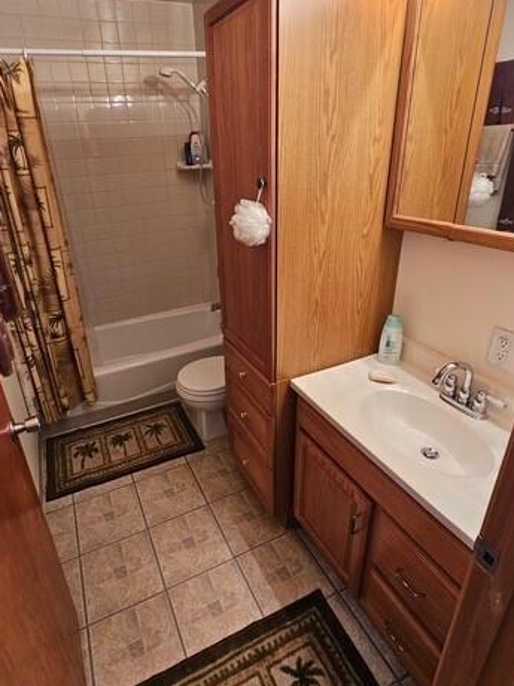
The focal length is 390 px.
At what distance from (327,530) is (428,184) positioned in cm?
125

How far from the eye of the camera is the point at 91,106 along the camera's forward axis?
2.37 meters

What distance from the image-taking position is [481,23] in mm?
1035

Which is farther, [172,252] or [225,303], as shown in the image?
[172,252]

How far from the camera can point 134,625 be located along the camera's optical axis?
1474 mm

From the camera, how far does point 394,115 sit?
125 cm

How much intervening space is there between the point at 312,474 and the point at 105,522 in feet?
3.42

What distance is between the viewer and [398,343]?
1.52 metres

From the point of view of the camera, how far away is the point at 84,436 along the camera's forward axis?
236cm

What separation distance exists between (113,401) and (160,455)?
1.70 feet

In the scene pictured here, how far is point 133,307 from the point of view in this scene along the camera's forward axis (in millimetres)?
2967

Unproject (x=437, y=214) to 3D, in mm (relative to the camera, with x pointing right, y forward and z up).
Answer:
(569, 1258, 418)

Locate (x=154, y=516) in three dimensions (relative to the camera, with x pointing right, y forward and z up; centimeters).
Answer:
(-50, 188, -81)

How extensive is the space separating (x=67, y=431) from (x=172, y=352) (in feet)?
2.65

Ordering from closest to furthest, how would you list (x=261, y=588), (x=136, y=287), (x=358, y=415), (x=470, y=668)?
1. (x=470, y=668)
2. (x=358, y=415)
3. (x=261, y=588)
4. (x=136, y=287)

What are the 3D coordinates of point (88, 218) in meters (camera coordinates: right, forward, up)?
(-1.20, 2.59, 0.89)

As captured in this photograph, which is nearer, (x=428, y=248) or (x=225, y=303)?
(x=428, y=248)

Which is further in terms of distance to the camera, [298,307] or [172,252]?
[172,252]

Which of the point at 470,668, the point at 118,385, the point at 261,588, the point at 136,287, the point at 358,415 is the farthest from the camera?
the point at 136,287

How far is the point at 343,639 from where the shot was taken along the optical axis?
1.46 meters

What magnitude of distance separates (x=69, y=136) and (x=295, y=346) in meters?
2.18

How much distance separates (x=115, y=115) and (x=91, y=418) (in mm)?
2031

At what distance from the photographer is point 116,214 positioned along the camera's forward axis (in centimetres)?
267
